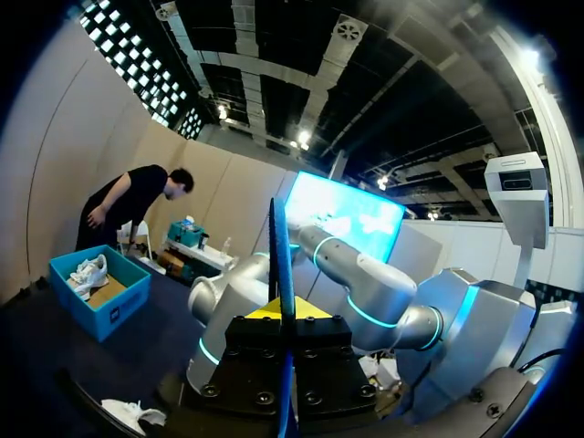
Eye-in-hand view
Tell me how far into the scene pixel (372,207) sits, measured from the camera.
5.0ft
At what distance from the camera does pixel (168,103) appear?
13.7ft
Which object has the greater depth, pixel (329,91) or pixel (399,366)?
pixel (329,91)
Can you tell me which is farther away, pixel (389,209) or pixel (307,287)?
pixel (307,287)
How far does pixel (208,207) lie from the point of view of this shot?
7.7ft
